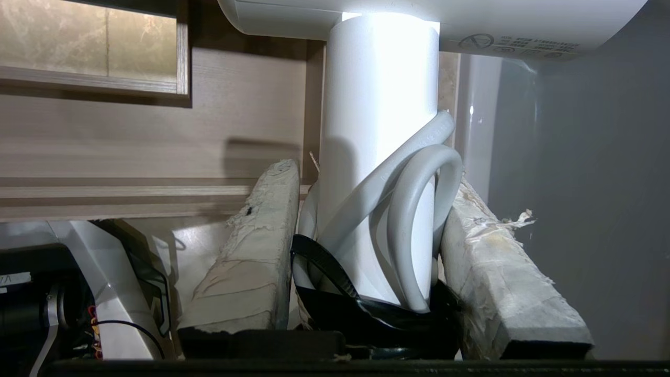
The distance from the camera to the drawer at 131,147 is 619 mm.
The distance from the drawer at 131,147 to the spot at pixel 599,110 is 1060 mm.
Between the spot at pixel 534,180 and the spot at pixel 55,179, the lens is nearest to the spot at pixel 55,179.
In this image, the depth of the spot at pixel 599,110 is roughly 832 mm.
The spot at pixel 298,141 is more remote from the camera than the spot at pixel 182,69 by 184 mm.
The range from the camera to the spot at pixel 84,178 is 592 mm.
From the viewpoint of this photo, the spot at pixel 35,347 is 635 mm away.
